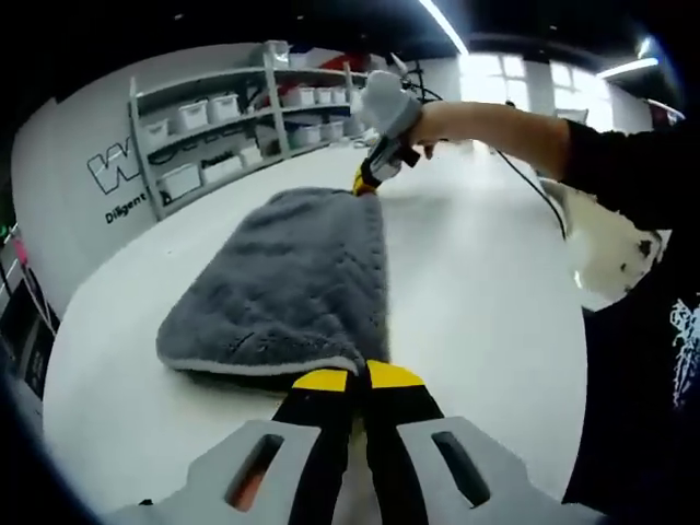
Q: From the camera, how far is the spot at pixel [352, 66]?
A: 3292 mm
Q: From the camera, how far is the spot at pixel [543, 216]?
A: 241 mm
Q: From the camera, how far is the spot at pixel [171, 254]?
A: 349 mm
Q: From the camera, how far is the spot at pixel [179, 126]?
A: 1327 mm
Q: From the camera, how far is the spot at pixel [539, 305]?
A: 132 mm
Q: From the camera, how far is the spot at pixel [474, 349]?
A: 122 mm
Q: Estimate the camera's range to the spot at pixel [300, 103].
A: 2355 mm
